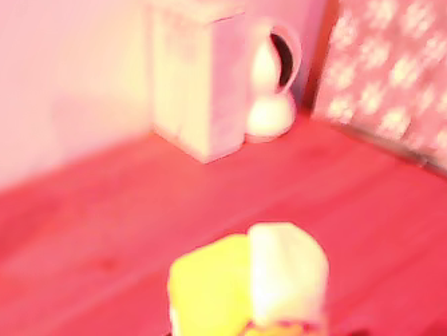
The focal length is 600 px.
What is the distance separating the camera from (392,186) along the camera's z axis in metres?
0.605

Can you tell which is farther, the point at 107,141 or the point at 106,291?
the point at 107,141

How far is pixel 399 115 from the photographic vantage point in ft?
2.214

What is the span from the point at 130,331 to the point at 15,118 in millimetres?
237

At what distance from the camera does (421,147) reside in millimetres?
663

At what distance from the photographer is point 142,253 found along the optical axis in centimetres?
50.5

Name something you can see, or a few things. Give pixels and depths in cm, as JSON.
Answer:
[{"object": "footbag", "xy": [248, 311], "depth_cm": 9.9}]

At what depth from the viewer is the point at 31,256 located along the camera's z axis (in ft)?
1.627

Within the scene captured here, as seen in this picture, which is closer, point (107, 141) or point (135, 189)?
point (135, 189)

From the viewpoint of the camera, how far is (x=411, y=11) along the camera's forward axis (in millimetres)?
648

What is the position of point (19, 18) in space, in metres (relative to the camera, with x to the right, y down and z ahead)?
(-0.168, -0.123, 0.518)

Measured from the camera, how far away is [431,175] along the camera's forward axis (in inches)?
24.62

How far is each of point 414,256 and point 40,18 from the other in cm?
37.8

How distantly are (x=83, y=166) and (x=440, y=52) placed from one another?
382 mm

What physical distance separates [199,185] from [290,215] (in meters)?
0.097

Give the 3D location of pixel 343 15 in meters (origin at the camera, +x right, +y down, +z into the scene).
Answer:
(0.133, -0.168, 0.693)

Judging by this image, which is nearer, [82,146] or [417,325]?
[417,325]

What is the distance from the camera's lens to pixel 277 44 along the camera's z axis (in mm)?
646
